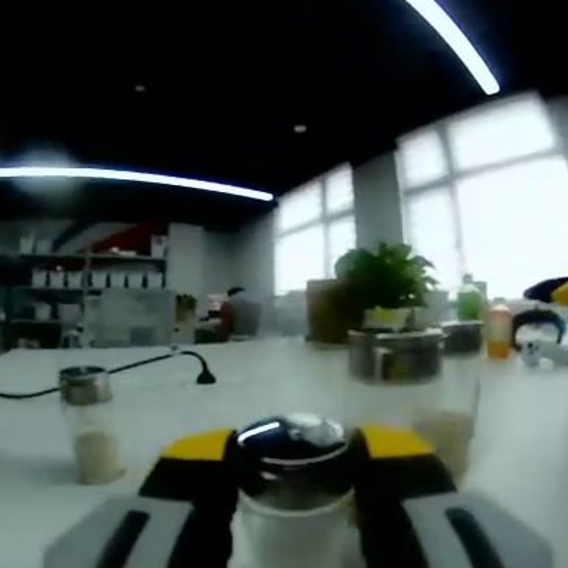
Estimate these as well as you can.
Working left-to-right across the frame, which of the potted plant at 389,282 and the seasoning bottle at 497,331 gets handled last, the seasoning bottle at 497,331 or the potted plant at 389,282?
the seasoning bottle

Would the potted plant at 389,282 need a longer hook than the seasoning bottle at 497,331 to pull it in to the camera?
yes

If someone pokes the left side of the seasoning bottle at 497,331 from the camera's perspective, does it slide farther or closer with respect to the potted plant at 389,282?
farther

